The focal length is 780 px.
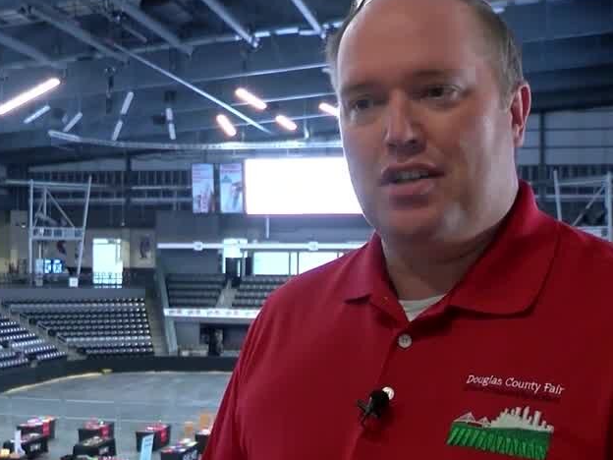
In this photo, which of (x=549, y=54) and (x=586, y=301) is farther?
(x=549, y=54)

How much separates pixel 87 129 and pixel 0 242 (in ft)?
28.6

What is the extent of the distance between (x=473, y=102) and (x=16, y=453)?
507 inches

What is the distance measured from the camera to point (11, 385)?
20.7m

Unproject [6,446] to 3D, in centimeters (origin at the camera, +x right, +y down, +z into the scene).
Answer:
(-565, 409, 1407)

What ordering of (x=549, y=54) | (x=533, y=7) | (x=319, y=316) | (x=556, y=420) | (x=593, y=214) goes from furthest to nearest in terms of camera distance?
1. (x=593, y=214)
2. (x=549, y=54)
3. (x=533, y=7)
4. (x=319, y=316)
5. (x=556, y=420)

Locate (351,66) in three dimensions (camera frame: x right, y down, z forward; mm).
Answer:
(55, -211, 1029)

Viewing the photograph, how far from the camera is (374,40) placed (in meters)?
1.02

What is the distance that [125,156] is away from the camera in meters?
29.4

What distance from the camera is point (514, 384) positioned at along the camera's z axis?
39.2 inches

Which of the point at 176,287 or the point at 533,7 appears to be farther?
the point at 176,287

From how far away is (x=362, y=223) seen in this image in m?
29.8

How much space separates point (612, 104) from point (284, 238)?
11.8 metres

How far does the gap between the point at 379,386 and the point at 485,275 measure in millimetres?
204

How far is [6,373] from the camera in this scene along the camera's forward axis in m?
20.7

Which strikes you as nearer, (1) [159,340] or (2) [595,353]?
(2) [595,353]

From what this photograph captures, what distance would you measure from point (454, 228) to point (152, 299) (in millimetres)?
28764

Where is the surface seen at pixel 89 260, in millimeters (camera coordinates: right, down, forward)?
(-8735, 1242, 30699)

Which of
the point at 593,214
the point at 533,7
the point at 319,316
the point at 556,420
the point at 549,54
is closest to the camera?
the point at 556,420

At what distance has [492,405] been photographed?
1.00 m

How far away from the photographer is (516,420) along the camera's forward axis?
0.97m

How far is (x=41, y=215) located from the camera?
1123 inches

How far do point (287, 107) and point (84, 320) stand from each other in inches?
439
